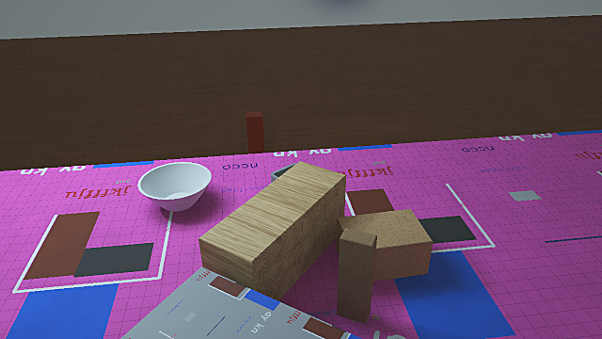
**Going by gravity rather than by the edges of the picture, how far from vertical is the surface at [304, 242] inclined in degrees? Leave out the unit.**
0

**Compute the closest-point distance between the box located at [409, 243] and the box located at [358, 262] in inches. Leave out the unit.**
1.1

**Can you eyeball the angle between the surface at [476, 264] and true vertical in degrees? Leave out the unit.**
90

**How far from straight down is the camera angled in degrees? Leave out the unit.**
60

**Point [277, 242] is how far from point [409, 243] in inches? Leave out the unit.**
5.4

